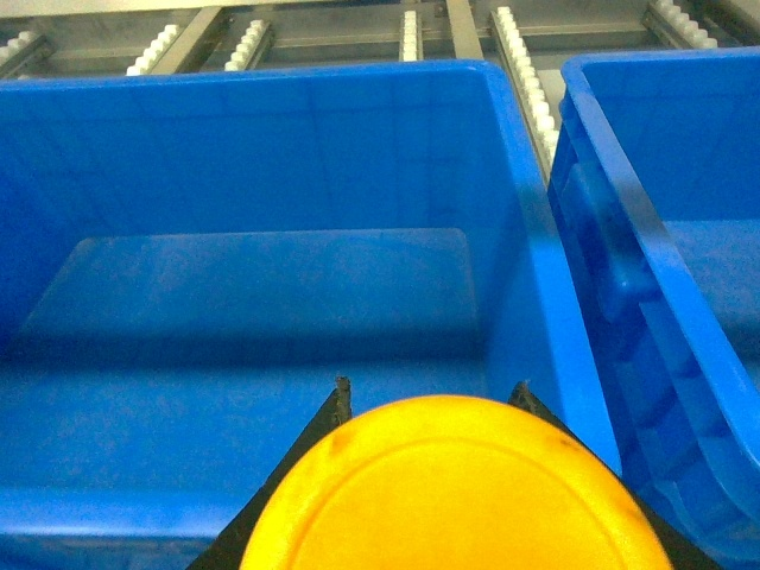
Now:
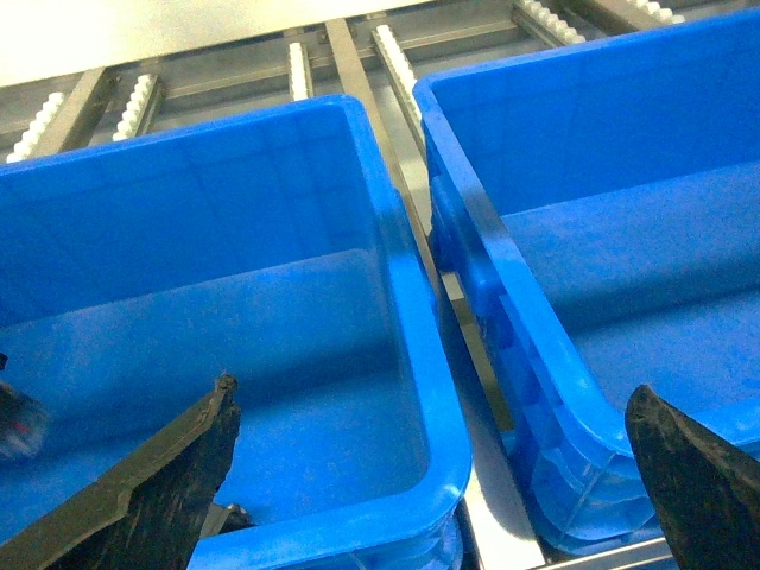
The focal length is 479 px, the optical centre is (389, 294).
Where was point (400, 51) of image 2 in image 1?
[519, 36]
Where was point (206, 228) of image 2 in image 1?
[309, 177]
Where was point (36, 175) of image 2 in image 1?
[163, 91]
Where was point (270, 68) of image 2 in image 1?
[380, 33]
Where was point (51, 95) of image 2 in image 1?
[167, 26]
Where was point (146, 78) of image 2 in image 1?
[258, 24]
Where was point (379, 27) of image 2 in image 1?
[500, 8]
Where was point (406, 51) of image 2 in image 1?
[524, 38]
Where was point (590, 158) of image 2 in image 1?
[729, 178]
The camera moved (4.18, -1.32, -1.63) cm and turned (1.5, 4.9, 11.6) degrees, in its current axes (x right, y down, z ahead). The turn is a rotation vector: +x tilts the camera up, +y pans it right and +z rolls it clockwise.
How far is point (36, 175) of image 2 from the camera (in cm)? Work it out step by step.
Match in image 1: (163, 91)
Lens distortion: small
Corrected for the turn = (163, 91) rotated by (-1.5, -4.9, -11.6) degrees = (76, 152)
Disparity in x = 76 - 36 = 40 px
Pixels from centre = 76 - 389 = -313 px
Depth = (focal length × move right - pixels from centre × move ahead) / disparity = (479 × 4.18 - (-313) × (-1.63)) / 40 = (2002.22 - 510.19) / 40 = 1492.03 / 40 = 37.3 cm
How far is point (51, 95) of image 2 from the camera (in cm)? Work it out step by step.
Match in image 1: (167, 26)
Lens distortion: small
Corrected for the turn = (167, 26) rotated by (-1.5, -4.9, -11.6) degrees = (68, 85)
Disparity in x = 68 - 51 = 17 px
Pixels from centre = 68 - 389 = -321 px
Depth = (focal length × move right - pixels from centre × move ahead) / disparity = (479 × 4.18 - (-321) × (-1.63)) / 17 = (2002.22 - 523.23) / 17 = 1478.99 / 17 = 87.0 cm
